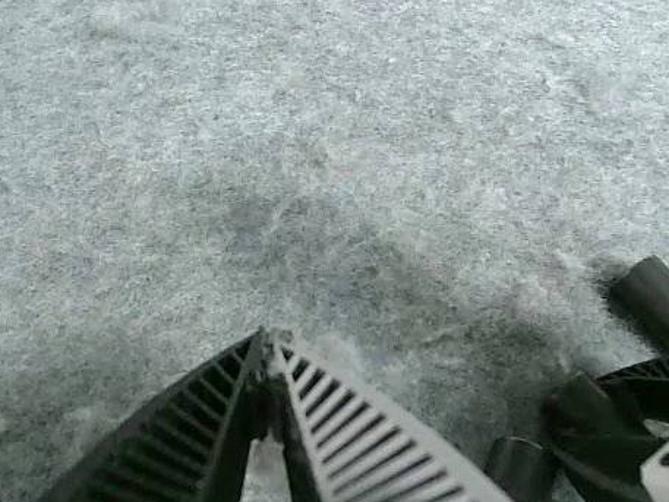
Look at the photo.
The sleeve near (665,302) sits 20.4 cm from the camera.
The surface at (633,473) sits 14.2 cm from the camera.
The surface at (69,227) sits 21.0 cm from the camera.
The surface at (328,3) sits 29.4 cm from the camera.
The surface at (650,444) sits 14.2 cm from the camera.
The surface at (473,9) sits 30.3 cm from the camera.
